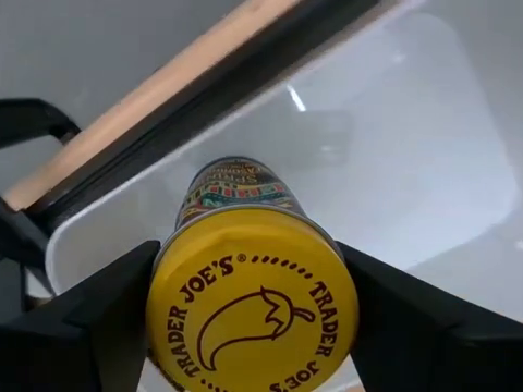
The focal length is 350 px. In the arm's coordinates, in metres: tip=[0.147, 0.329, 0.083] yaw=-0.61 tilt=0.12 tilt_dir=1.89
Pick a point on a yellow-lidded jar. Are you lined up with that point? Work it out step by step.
Yellow-lidded jar: pixel (252, 299)
Going straight down, the gripper lands at: (243, 260)
Gap right in the image ~ 0.002 m
Gap up in the image ~ 0.006 m, ignoring height (the point only appears below the landing spot because of the viewpoint)
Image right, in the arm's axes = (cos(yaw), sin(yaw)) = (cos(-0.61), sin(-0.61)) = (0.820, -0.573)
Image up, in the arm's axes = (-sin(yaw), cos(yaw)) = (0.573, 0.820)
Move = gap right * image right + gap up * image up = 0.002 * (0.820, -0.573) + 0.006 * (0.573, 0.820) = (0.005, 0.004) m
New position = tip + move = (0.147, 0.329) + (0.005, 0.004) = (0.152, 0.333) m
Distance to move = sqrt(0.005**2 + 0.004**2) = 0.006 m
Lined up (within 0.02 m)? 0.006 < 0.02, so yes
